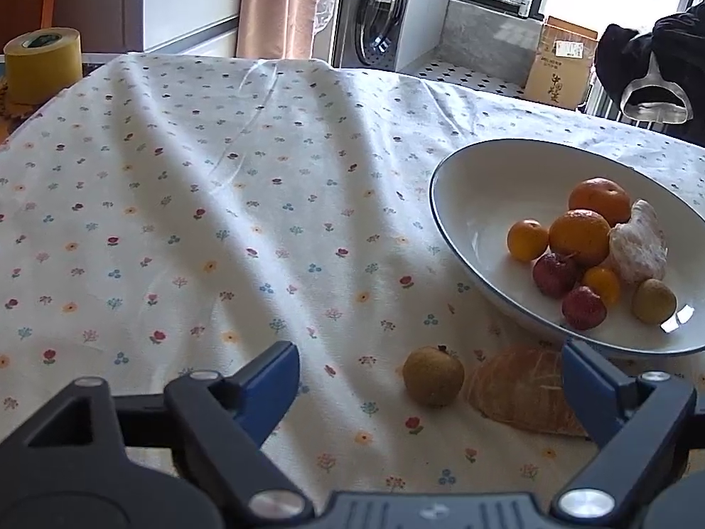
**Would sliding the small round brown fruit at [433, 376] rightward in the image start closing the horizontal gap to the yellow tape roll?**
no

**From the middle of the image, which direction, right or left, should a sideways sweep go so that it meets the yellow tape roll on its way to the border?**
left

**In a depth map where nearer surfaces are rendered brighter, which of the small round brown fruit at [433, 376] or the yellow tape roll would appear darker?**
the yellow tape roll

